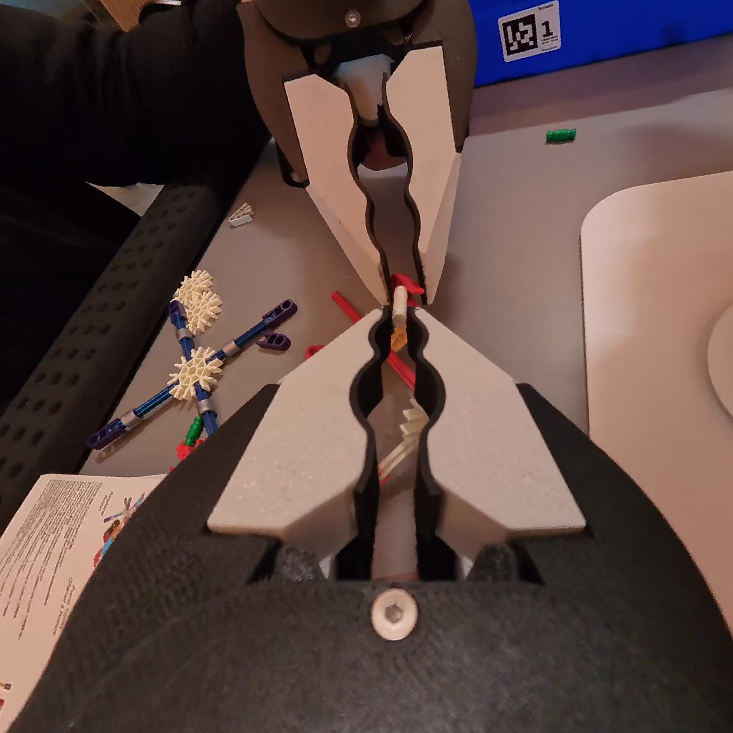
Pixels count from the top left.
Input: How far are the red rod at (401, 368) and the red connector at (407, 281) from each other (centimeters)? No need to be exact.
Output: roughly 5 centimetres
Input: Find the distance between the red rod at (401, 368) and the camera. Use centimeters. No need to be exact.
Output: roughly 20 centimetres
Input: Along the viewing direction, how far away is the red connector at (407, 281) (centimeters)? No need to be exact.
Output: roughly 17 centimetres
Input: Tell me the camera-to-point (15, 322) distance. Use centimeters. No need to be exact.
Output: roughly 34 centimetres
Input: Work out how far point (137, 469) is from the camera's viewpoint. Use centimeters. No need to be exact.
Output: roughly 26 centimetres
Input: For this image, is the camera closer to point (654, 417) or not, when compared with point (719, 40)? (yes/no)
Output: yes
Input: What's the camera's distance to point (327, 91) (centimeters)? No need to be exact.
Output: roughly 15 centimetres
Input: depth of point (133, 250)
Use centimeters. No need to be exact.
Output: roughly 37 centimetres
